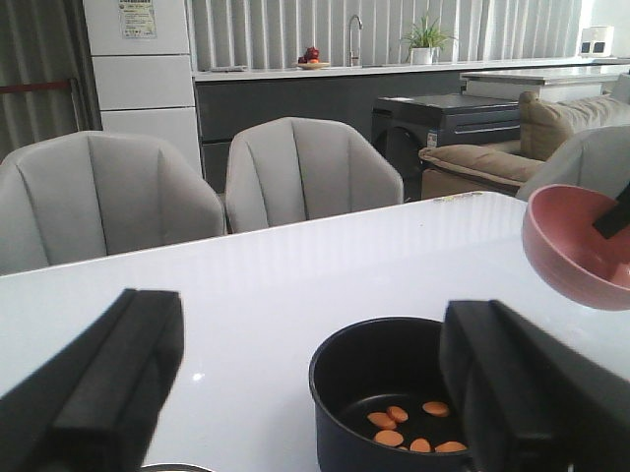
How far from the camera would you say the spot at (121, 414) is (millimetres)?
76 millimetres or so.
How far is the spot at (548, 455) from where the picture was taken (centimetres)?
7.1 centimetres, roughly.
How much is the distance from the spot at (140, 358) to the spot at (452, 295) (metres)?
About 0.649 metres, straight-line.
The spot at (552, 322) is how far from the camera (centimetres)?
Around 61.9 centimetres.
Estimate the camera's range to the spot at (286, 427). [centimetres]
Roughly 45.1 centimetres from the viewpoint.
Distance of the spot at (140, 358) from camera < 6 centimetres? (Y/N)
N
